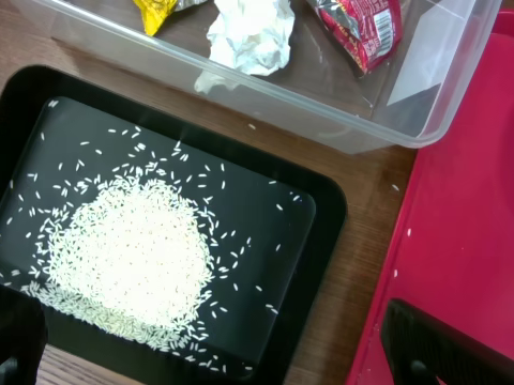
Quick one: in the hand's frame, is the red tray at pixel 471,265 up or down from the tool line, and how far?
4.4 in down

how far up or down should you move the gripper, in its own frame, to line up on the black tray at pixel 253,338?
6.3 in down

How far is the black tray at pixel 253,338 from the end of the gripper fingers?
8.2 in

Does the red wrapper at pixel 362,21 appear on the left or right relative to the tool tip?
right

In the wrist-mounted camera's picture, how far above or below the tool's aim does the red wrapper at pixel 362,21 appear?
2.9 in up

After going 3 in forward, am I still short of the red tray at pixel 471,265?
yes

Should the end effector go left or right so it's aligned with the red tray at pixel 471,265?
right

